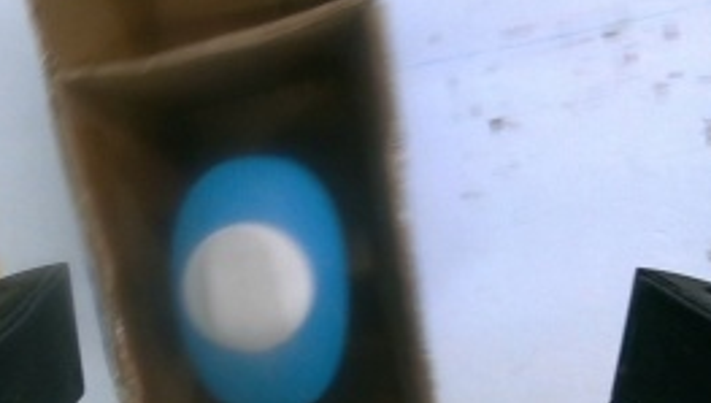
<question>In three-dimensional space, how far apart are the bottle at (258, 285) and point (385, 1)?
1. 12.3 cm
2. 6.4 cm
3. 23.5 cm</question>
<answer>3</answer>
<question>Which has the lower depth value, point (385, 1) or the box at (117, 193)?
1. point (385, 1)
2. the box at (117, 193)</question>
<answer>2</answer>
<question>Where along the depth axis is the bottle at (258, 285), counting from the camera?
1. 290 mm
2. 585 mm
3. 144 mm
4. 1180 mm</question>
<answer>3</answer>
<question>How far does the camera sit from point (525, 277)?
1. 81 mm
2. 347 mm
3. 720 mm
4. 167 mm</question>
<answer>2</answer>
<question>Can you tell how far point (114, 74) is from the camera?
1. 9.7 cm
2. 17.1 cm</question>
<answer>2</answer>
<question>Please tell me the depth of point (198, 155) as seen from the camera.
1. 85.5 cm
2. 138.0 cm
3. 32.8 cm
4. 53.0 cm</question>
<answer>3</answer>
